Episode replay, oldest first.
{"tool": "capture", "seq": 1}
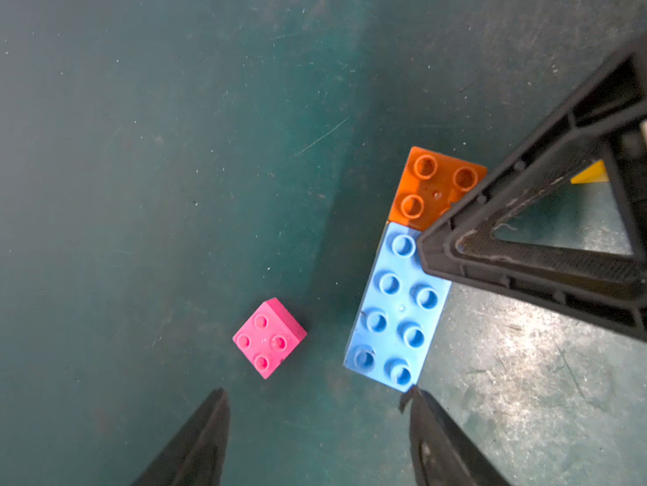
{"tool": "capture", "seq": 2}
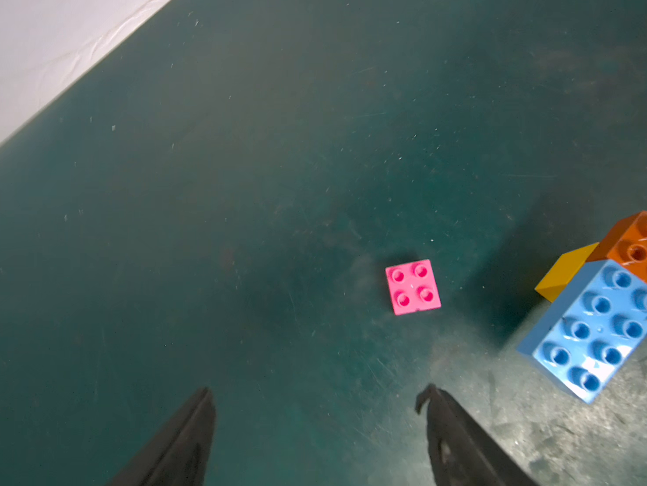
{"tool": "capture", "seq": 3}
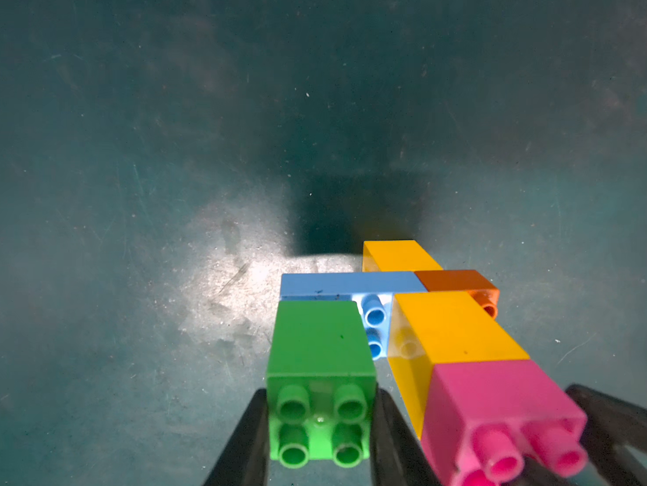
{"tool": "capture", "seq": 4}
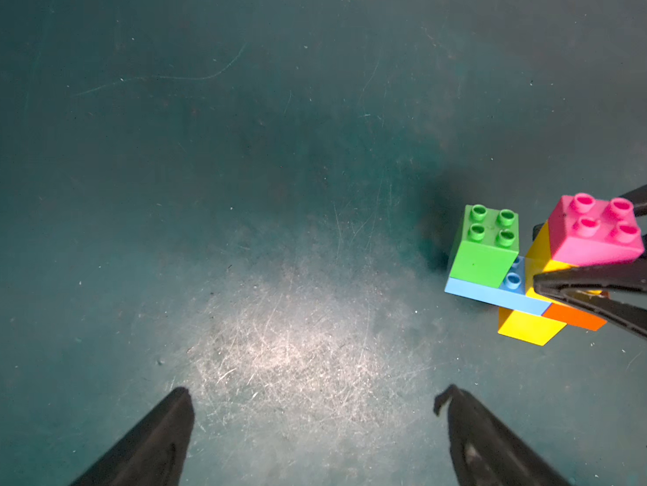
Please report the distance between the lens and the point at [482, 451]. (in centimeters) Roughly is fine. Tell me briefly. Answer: About 8 cm from the camera.
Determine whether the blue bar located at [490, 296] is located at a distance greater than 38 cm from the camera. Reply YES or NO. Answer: NO
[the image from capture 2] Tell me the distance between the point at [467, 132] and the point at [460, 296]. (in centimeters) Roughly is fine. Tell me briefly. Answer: It comes to 12 cm.
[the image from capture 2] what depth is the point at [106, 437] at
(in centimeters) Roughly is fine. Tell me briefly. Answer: That's 24 cm.
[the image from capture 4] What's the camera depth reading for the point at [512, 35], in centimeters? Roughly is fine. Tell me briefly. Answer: 24 cm, roughly.
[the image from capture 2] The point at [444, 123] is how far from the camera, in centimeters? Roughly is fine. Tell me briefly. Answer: About 25 cm.
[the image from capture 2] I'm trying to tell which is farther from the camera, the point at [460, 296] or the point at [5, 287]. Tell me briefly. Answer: The point at [5, 287] sits farther back.
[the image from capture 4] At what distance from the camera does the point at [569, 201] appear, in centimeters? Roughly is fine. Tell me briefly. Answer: 17 cm from the camera.
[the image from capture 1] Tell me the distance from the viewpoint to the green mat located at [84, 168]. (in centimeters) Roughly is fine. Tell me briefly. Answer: Close to 23 cm.
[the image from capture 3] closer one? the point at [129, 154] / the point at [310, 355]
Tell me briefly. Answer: The point at [310, 355], by the look of it.
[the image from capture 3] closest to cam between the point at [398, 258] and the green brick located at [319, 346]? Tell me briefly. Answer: Closer: the green brick located at [319, 346]
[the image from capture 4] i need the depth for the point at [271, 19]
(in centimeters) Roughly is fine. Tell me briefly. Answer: I'd say 20 cm.
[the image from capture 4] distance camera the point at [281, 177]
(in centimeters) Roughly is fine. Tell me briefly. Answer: Depth: 20 cm.
